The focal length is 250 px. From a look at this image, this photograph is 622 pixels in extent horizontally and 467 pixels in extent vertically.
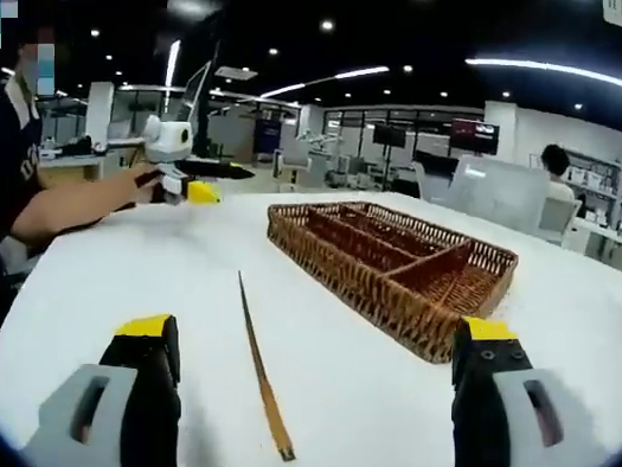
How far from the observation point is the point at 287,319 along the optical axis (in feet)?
0.803

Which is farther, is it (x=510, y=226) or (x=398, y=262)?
(x=510, y=226)

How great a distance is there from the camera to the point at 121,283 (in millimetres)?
225

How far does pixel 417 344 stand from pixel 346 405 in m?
0.082

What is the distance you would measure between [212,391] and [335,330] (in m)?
0.134

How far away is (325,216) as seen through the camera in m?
0.419

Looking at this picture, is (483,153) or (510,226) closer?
(510,226)

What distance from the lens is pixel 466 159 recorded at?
0.942 m

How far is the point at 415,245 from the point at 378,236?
3.08 inches

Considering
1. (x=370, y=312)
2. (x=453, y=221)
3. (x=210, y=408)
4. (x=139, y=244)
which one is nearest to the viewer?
(x=210, y=408)

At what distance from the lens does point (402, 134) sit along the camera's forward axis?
12.363 ft

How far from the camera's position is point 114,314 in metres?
0.180

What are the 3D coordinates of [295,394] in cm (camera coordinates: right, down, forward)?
(-1.1, 11.9, 15.7)

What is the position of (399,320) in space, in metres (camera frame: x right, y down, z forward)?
(0.078, 0.079, 0.205)

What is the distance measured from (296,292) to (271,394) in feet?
0.481

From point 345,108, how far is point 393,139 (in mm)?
1954

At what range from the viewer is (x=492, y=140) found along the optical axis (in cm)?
206.4

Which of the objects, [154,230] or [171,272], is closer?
[171,272]

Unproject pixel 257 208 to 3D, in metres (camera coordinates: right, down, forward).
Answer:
(-0.129, -0.061, 0.597)

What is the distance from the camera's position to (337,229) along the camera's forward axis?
15.63 inches

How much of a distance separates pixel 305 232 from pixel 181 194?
0.615 feet

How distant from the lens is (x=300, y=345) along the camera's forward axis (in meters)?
0.211

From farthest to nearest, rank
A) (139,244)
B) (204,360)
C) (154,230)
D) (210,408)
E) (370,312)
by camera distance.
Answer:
(154,230) > (139,244) > (370,312) > (204,360) > (210,408)
